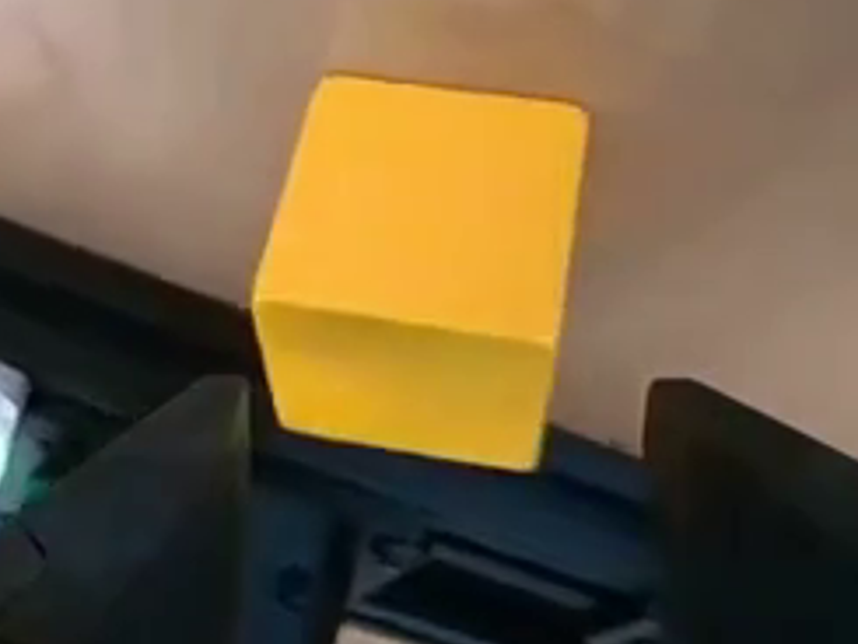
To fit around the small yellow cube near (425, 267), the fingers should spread 28mm.
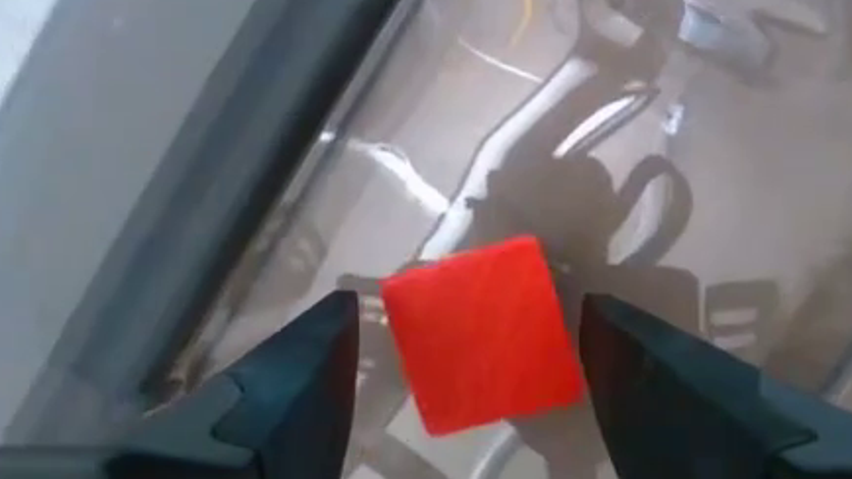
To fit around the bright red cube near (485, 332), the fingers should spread 28mm.
